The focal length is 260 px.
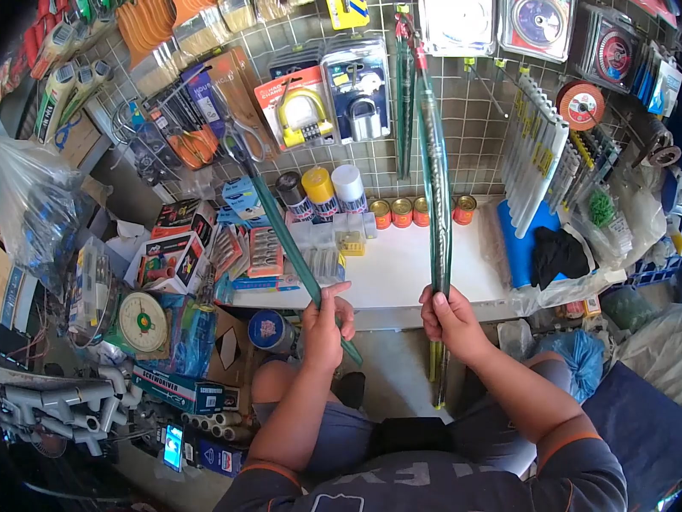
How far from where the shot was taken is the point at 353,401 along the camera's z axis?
2.634 feet

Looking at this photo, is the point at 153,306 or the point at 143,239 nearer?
the point at 153,306

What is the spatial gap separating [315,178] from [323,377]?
0.41 metres

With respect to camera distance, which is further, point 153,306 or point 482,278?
point 482,278

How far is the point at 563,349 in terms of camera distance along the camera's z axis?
19.02 inches

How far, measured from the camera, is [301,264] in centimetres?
39.1

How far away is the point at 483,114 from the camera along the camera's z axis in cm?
44.2

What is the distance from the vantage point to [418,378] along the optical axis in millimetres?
813

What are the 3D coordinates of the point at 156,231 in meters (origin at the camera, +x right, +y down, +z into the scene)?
(-0.577, -0.071, 0.667)

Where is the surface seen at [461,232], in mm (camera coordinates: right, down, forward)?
(325, -62, 656)

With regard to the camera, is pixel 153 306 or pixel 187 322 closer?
pixel 153 306

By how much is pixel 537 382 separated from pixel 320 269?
0.52 m

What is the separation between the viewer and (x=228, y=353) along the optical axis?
0.68m

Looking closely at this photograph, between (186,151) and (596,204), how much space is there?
39.93 inches

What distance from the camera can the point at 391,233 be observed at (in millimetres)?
697

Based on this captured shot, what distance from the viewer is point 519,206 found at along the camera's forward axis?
1.403ft

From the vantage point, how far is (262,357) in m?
0.80

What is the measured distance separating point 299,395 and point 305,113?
17.80 inches

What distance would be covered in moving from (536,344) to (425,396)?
16.31 inches

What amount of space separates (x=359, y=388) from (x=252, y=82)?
91.9cm

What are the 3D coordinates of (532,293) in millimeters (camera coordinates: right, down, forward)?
(462, 96, 508)
